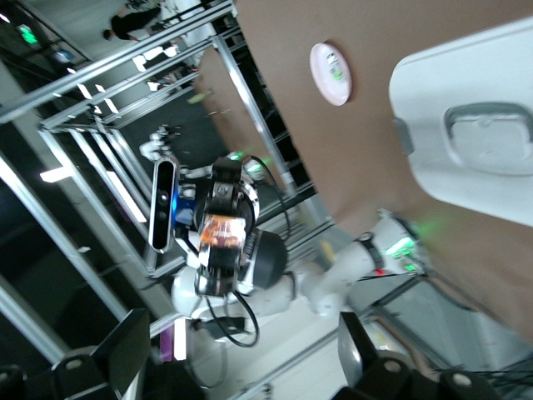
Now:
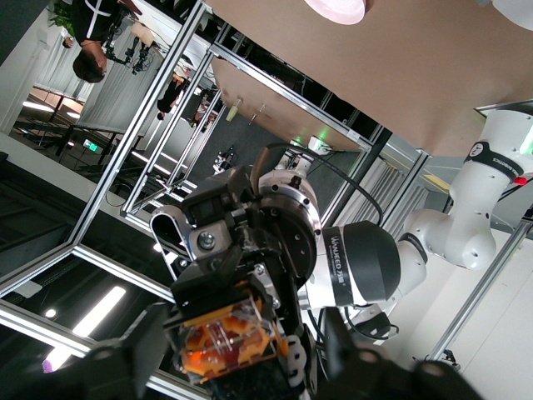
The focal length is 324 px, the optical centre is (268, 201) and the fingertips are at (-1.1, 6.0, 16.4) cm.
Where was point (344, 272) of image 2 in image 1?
[249, 258]
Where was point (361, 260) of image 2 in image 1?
[264, 256]
